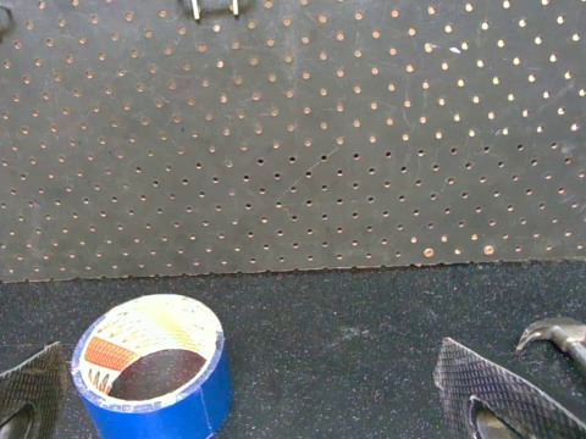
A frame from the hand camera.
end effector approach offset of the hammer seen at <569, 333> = 0.133 metres.
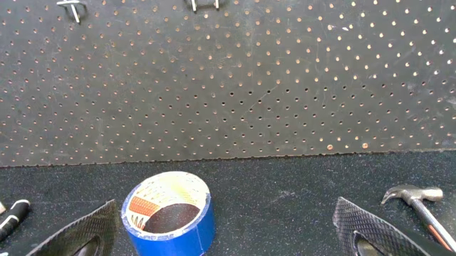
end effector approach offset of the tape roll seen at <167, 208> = 0.147 metres.
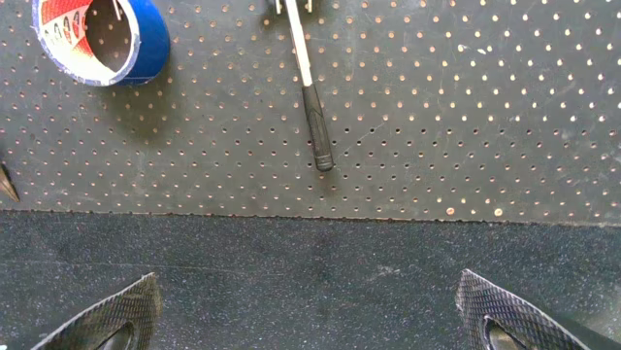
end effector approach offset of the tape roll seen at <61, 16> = 0.240 metres.
